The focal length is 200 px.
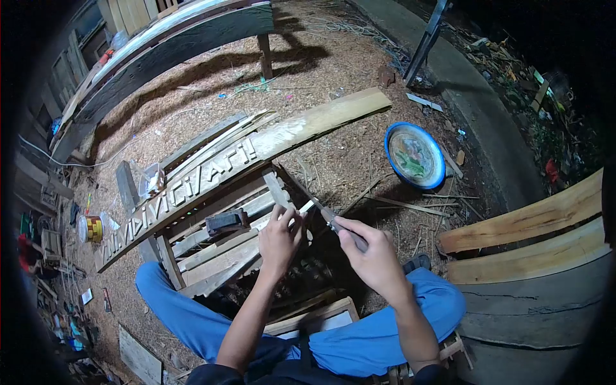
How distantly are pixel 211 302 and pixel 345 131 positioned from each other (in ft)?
3.328

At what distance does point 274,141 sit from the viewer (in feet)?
1.450

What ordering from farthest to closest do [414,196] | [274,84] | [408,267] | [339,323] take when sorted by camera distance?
[274,84] → [414,196] → [408,267] → [339,323]

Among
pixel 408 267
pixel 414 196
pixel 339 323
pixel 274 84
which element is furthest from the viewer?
pixel 274 84

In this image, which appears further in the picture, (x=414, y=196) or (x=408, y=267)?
(x=414, y=196)

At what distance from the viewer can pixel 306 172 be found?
887 millimetres

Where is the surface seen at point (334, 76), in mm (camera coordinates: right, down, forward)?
(123, -788, 1103)

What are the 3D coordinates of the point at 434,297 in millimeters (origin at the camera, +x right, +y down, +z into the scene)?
(263, 221, 340)

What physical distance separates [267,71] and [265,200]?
3.072ft

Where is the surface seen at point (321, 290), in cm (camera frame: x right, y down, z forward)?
(2.6, 39.0, 77.5)

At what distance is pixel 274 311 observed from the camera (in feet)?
2.115

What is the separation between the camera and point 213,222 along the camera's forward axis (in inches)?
16.19

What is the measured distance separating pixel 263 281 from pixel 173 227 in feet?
1.029

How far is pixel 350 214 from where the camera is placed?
0.855 metres

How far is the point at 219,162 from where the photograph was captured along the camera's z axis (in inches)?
16.98

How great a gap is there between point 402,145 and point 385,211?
1.256ft

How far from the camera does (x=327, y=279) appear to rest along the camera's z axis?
78.7cm

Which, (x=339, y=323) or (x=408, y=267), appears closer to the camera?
(x=339, y=323)

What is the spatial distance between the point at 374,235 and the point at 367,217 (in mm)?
609

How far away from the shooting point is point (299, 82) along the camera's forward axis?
1072mm

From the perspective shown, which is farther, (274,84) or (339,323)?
(274,84)

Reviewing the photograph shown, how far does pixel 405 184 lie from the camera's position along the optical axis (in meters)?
0.897

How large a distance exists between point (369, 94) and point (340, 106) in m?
0.100
